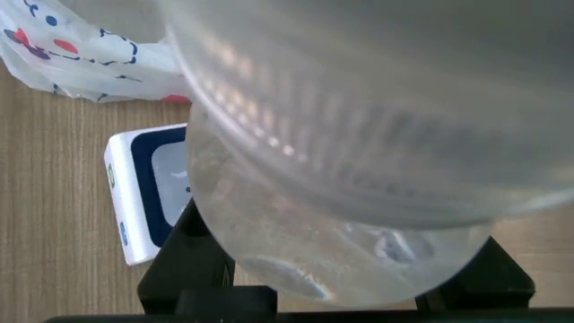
1. Pixel x=145, y=103 and pixel x=108, y=74: which of them is farther from the lens?
Pixel x=145, y=103.
2. Say the depth of pixel x=96, y=143. Round it.
Approximately 25 cm.
3. Determine whether pixel x=103, y=97 is located at a distance greater than 10 cm from the camera.
Yep.
4. What depth does the camera see pixel x=26, y=304 at? Round it.
Approximately 20 cm.
5. What is the depth value of pixel x=98, y=175? Round it.
Approximately 25 cm.
6. If you stretched a string from pixel x=145, y=103 straight to pixel x=108, y=74, how long would it be? Round it.
Approximately 6 cm.
7. Guess how far pixel x=94, y=301 is from the lens. Round it.
Approximately 22 cm.
